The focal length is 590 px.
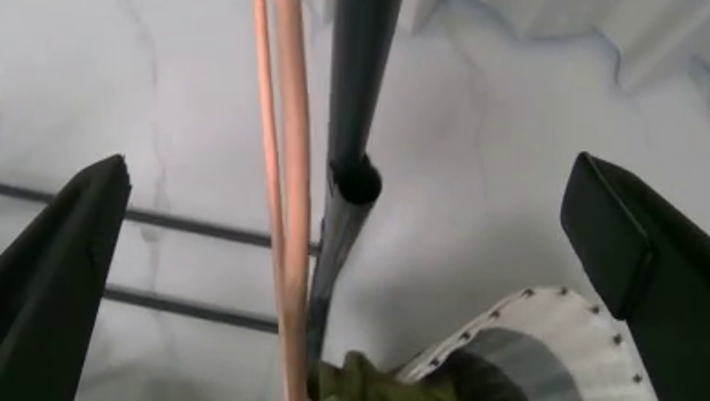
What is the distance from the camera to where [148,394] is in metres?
0.98

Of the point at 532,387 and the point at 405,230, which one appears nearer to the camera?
the point at 532,387

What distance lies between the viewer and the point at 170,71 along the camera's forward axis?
110.4 cm

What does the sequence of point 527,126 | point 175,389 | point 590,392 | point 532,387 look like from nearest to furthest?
point 590,392, point 532,387, point 175,389, point 527,126

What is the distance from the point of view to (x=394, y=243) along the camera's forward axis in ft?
3.51

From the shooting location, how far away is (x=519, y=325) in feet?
2.38

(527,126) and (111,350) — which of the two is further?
(527,126)

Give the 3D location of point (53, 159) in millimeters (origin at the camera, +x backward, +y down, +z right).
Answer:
(-1050, -77, -564)

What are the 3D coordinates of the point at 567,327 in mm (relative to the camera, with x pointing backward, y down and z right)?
(-682, 141, 236)

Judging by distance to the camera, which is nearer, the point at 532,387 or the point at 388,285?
the point at 532,387

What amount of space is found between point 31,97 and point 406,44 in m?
0.73

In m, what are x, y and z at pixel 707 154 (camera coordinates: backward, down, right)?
(-1.152, -0.088, 0.657)

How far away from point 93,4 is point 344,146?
105.4 centimetres

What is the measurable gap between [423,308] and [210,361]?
0.38 meters

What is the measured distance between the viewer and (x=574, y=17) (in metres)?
1.08

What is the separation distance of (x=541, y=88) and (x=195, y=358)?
81.1 cm

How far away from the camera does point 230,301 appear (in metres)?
1.02

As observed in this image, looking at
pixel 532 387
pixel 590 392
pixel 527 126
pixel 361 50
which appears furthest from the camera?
pixel 527 126

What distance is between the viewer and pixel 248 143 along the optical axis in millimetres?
1087

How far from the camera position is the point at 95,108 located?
3.534 ft

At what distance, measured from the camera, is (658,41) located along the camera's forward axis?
3.415 ft

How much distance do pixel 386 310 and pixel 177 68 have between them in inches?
23.71

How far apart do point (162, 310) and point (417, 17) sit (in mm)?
700
